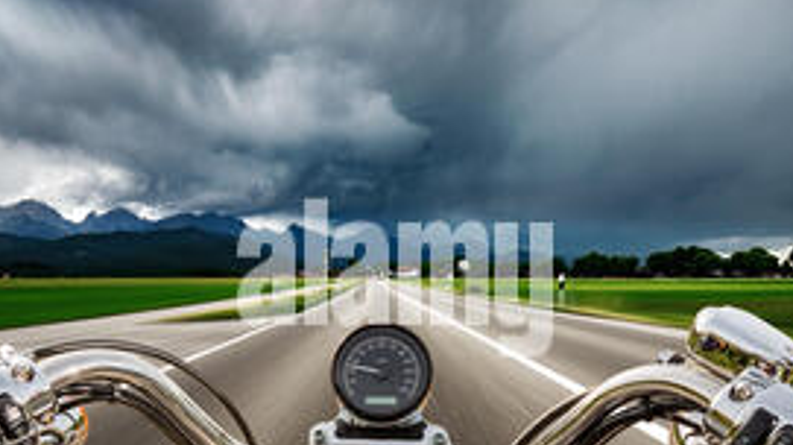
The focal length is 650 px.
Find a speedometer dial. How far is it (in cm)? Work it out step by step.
Location: (381, 373)
Edge pixels: (332, 382), (428, 364)
Size in the image = sqrt((428 - 332)**2 + (382 - 364)**2) = 98 px
Actual size ~ 10.7 cm
Depth = focal length * actual size / size in the image = 650 * 10.7 / 98 = 71.0 cm
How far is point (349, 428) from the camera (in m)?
0.643
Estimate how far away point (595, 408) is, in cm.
58.8
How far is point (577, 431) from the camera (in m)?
0.592
